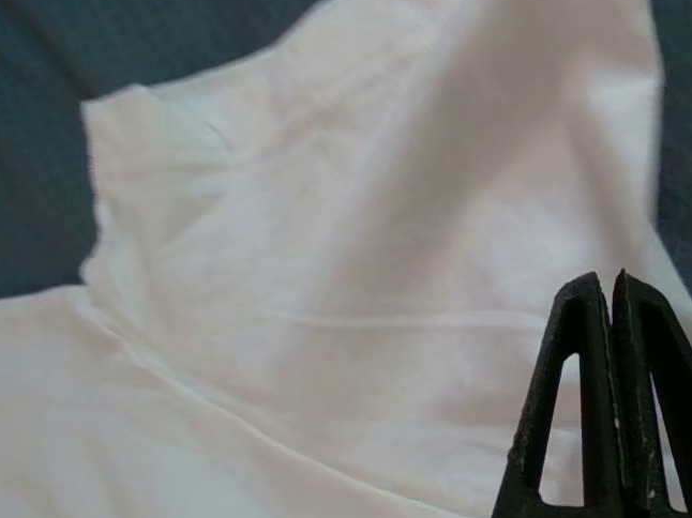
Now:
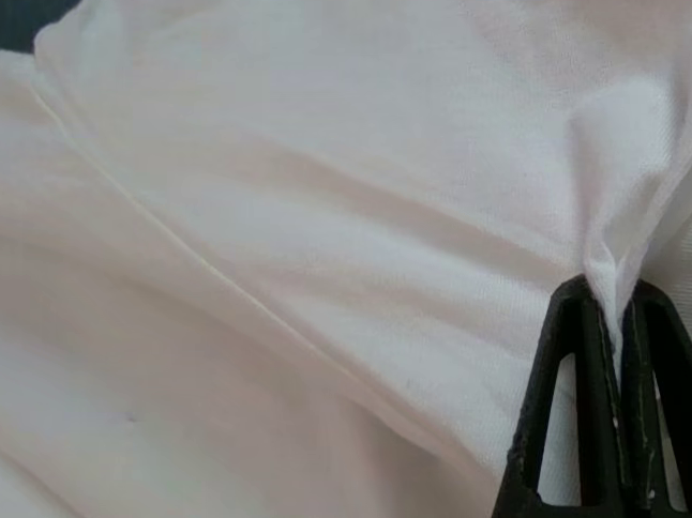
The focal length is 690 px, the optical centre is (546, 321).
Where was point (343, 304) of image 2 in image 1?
out of view
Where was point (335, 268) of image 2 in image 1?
out of view
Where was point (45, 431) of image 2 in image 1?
out of view
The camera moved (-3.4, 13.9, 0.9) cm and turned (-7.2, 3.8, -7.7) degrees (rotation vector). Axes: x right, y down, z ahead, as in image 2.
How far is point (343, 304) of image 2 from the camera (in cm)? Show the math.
Same point in image 1: out of view, so can't triangulate
Depth ≈ 15.7 cm
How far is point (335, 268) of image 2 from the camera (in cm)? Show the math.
Same point in image 1: out of view, so can't triangulate
Depth ≈ 15.8 cm
